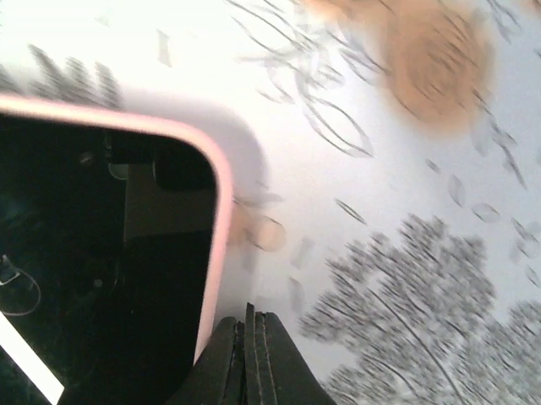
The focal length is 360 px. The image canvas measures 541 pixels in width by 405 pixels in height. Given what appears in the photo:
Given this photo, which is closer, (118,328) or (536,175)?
(118,328)

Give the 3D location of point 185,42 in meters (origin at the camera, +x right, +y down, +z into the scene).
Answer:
(-0.019, -0.036, 0.081)

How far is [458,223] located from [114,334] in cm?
9.8

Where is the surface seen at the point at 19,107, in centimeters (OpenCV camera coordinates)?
(-5.3, -2.0, 7.3)

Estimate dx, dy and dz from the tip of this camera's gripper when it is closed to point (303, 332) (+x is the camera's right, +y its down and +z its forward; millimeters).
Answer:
(14, 1, 6)

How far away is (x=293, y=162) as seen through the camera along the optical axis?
3.62 inches

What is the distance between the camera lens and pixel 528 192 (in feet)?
0.37

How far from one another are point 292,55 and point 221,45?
0.02 meters

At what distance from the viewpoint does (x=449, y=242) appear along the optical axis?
0.353ft

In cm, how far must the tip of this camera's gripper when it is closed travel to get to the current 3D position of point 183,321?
1.9

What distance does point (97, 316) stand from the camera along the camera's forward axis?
0.08 m

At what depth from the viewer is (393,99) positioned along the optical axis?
0.10m

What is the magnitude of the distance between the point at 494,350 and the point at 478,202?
5.0 centimetres

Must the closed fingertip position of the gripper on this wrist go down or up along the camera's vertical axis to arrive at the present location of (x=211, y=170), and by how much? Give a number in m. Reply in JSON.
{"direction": "up", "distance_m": 0.042}

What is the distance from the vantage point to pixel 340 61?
9.0 cm

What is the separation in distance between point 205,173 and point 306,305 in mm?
46

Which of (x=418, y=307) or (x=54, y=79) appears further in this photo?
(x=418, y=307)

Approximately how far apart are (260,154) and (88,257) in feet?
0.16

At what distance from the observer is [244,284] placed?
9.4 cm

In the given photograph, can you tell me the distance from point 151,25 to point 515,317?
134 mm

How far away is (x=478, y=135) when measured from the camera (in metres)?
0.10

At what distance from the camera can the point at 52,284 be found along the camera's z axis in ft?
0.26

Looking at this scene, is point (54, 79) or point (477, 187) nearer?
point (54, 79)

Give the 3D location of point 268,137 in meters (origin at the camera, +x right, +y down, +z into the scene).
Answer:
(-0.001, -0.016, 0.089)

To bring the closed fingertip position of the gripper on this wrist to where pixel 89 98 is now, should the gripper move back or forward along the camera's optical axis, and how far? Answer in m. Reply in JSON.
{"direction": "back", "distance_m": 0.017}
